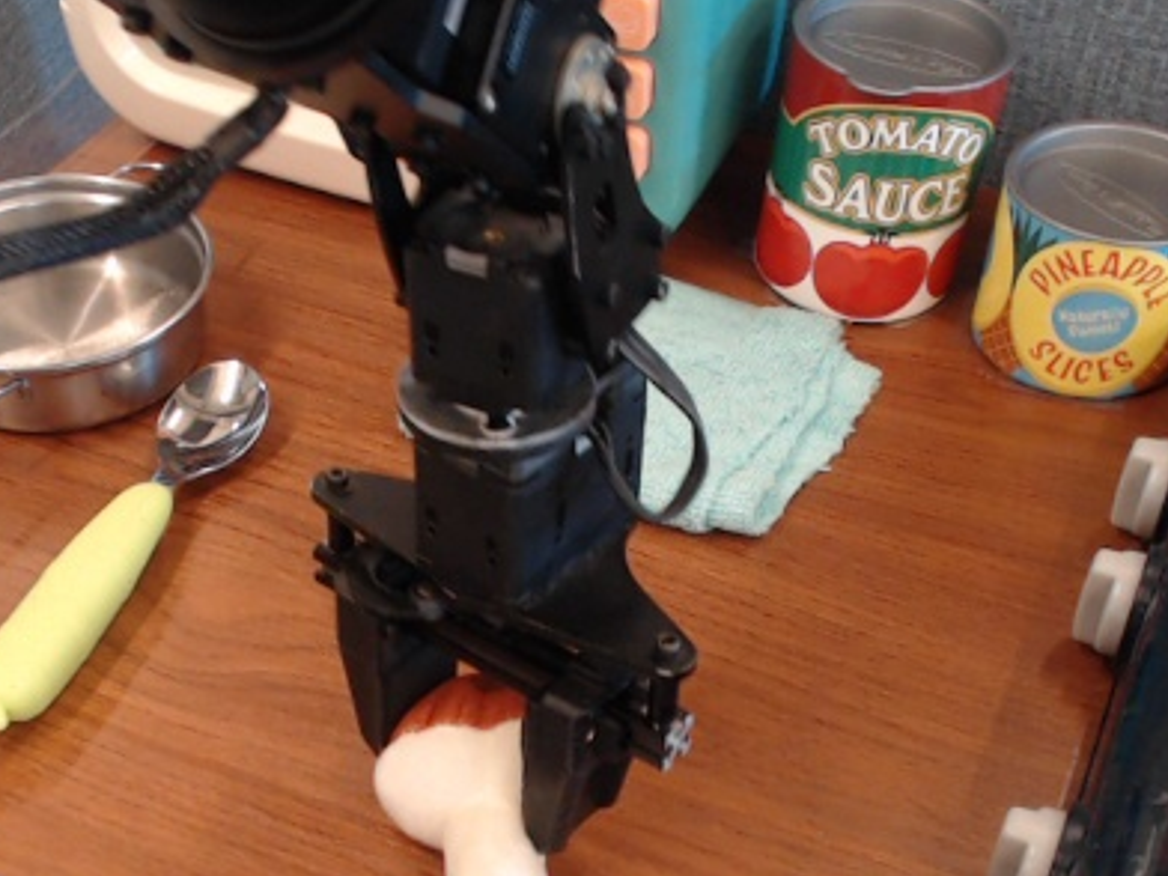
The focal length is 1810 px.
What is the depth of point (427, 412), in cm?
35.2
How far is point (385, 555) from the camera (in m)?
0.409
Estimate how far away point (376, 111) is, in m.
0.291
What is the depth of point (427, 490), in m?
0.374
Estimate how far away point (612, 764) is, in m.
0.414
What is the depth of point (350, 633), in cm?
41.4
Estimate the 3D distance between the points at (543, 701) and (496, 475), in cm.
5.3
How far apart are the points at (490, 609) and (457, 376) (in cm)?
5.4
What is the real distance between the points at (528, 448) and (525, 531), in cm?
2.4
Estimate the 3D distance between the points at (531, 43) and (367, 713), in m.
0.181
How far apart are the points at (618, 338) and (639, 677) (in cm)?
7.5
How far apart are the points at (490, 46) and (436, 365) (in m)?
0.079
